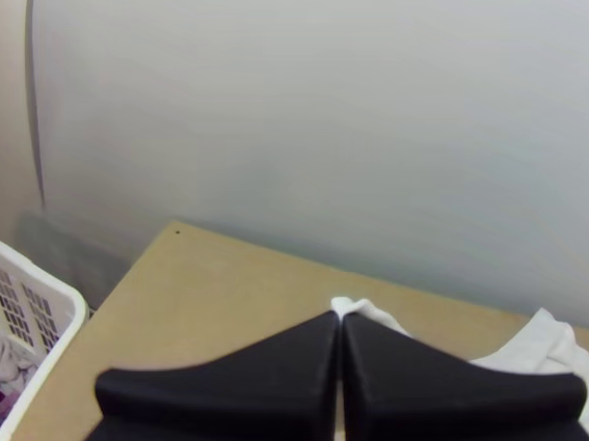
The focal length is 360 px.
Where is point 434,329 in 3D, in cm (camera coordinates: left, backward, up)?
(-20.0, -47.3, -15.9)

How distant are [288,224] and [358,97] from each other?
227 millimetres

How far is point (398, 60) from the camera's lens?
0.41 meters

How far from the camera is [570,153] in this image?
1.331 feet

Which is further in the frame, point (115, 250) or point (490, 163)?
point (115, 250)

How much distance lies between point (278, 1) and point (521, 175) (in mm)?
420

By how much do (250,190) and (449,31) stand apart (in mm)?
366

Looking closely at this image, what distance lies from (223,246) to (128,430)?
1.731 ft

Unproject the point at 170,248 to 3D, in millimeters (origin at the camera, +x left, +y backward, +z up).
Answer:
(194, -536, -43)

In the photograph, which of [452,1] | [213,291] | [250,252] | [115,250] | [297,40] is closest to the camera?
[452,1]

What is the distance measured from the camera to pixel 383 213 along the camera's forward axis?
1.722 feet

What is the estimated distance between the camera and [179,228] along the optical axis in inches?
22.77

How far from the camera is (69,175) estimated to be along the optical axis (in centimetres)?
62.7

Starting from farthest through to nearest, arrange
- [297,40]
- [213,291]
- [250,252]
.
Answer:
[250,252], [213,291], [297,40]

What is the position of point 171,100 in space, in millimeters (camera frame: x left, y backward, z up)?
(191, -504, 182)

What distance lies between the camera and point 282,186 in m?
0.54

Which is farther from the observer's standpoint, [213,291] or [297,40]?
[213,291]

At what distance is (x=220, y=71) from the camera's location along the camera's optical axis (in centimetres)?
46.9

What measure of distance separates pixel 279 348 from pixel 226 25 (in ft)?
1.56

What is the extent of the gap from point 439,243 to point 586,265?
0.988ft

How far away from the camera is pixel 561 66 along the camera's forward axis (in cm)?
34.9

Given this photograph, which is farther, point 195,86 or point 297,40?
point 195,86

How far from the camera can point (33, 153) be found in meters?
0.63
